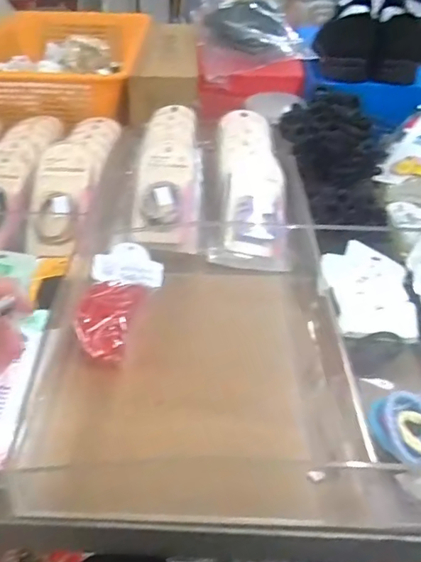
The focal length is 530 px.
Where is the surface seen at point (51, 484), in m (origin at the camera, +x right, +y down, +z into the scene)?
(-0.119, 0.151, 0.405)

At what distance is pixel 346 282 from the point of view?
52.9 cm

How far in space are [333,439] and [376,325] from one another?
0.12m

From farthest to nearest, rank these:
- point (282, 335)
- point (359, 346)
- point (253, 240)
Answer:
point (253, 240) → point (282, 335) → point (359, 346)

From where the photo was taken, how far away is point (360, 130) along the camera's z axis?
2.279ft

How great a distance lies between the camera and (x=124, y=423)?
1.511 feet

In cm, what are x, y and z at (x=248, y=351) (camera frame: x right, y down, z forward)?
(3.8, 6.9, 53.0)

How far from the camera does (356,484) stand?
0.40 metres

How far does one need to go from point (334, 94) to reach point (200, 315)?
1.141 ft

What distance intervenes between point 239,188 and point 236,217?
0.04m

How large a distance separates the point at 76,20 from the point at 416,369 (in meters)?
0.96

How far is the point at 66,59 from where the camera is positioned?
980 mm

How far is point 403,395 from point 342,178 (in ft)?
1.11

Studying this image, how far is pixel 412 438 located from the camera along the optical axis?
0.41m

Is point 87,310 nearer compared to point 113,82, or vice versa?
point 87,310

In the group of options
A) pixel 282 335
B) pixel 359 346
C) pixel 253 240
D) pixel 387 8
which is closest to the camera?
pixel 359 346

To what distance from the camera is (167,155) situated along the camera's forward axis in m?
0.64

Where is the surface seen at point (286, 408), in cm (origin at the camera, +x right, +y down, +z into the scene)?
(6.6, 11.0, 47.1)

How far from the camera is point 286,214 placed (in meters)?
0.66

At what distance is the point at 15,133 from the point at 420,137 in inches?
23.10

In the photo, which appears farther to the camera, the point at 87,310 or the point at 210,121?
the point at 210,121

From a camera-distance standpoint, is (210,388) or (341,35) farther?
(341,35)

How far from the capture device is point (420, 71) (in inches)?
32.74
